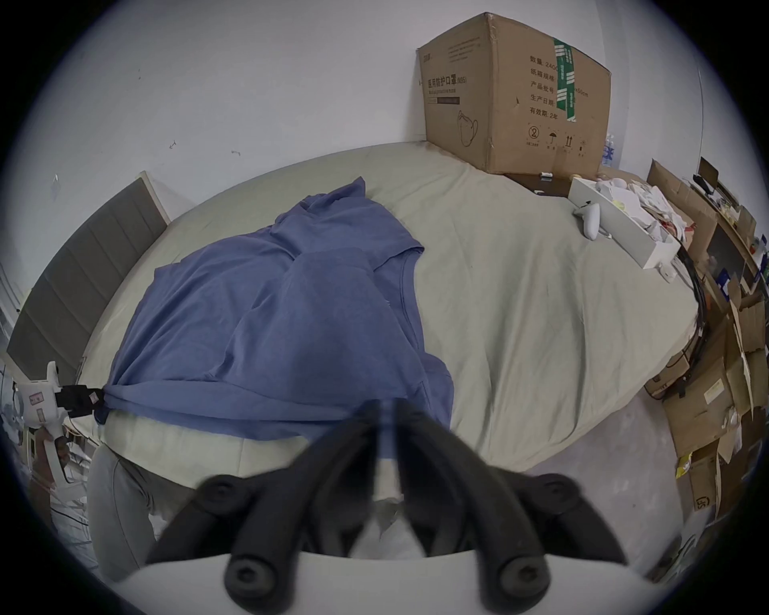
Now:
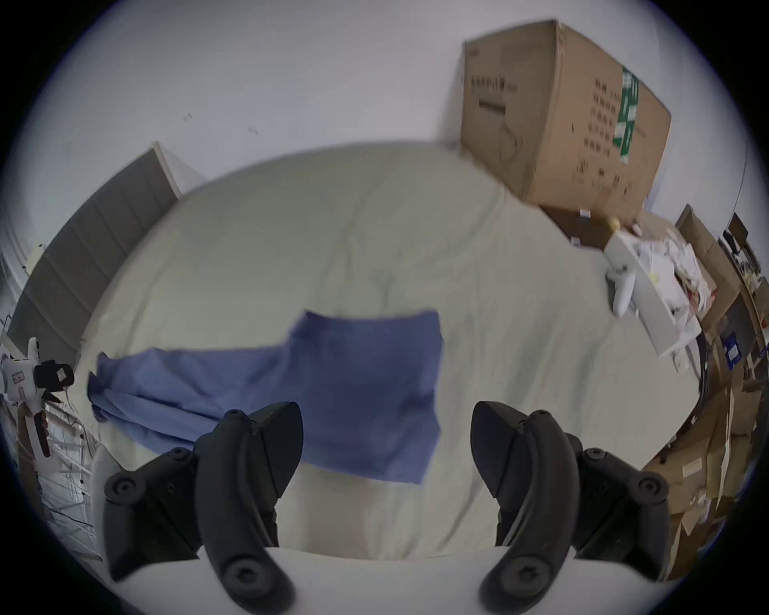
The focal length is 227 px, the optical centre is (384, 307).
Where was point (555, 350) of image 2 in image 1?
[536, 261]
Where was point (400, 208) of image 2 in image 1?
[378, 187]
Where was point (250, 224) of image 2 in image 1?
[246, 221]
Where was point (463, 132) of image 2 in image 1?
[427, 130]
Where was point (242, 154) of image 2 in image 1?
[227, 175]
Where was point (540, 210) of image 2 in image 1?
[503, 176]
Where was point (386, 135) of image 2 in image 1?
[358, 142]
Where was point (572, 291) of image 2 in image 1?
[542, 223]
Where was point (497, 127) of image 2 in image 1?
[455, 117]
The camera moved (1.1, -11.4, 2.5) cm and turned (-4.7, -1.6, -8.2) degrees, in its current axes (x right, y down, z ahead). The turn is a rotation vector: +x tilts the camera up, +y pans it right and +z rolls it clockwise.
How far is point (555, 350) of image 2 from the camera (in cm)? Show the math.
Match in image 1: (536, 261)
Lens distortion: too large to triangulate
Depth by eye ≈ 24.0 cm
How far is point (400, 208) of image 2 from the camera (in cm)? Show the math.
Match in image 1: (378, 187)
Lens distortion: too large to triangulate
Depth by eye ≈ 43.5 cm
